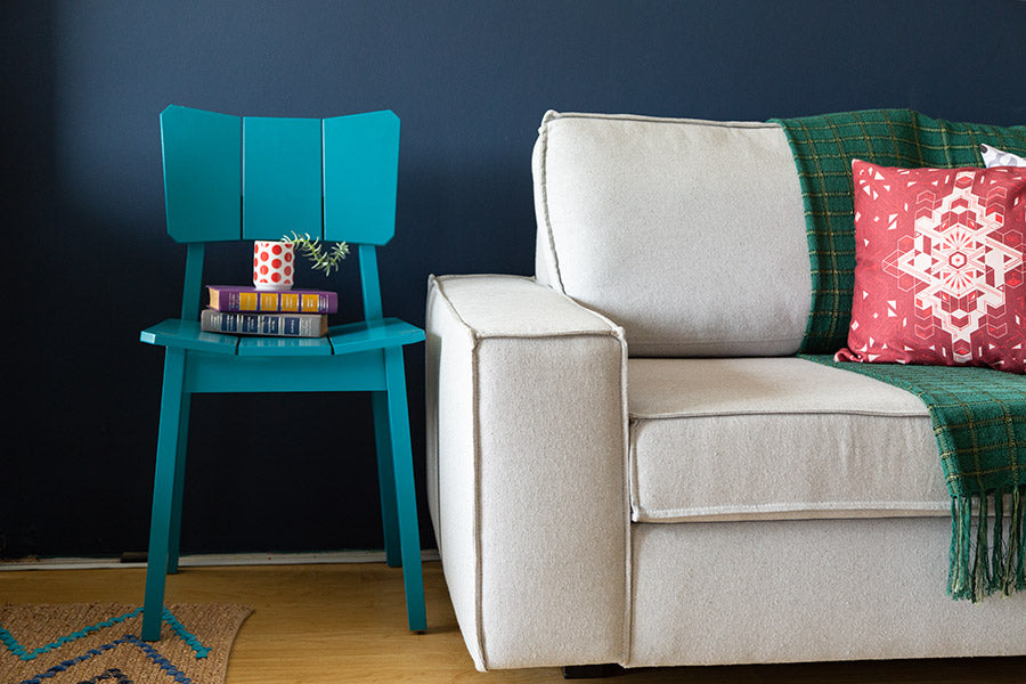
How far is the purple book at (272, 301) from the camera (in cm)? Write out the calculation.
Edges: (208, 298), (338, 302)
Real size ≈ 20.9 cm
Size in pixels = √((338 - 208)² + (302 - 298)²) = 130 px
Focal length ≈ 940 px
Distance from the camera = focal length × real size / size in pixels = 940 × 20.9 / 130 = 151.1 cm
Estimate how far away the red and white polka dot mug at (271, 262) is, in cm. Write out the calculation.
Edges: (273, 241), (273, 290)
Real size ≈ 8.1 cm
Size in pixels = 290 - 241 = 49 px
Distance from the camera = focal length × real size / size in pixels = 940 × 8.1 / 49 = 155.4 cm
